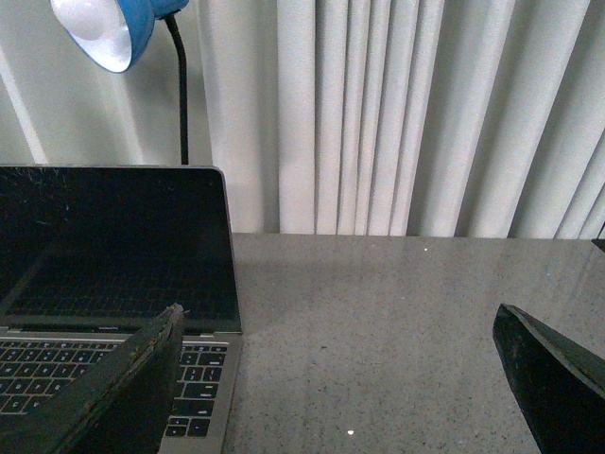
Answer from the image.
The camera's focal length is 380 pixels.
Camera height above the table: 33 cm
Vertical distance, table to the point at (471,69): 26 cm
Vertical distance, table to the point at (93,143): 14 cm
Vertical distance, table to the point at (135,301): 6 cm
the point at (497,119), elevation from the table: 19 cm
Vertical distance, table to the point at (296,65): 26 cm
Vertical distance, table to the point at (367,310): 0 cm
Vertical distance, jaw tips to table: 26 cm
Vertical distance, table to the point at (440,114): 20 cm
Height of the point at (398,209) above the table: 5 cm
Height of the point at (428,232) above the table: 0 cm
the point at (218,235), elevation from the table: 15 cm
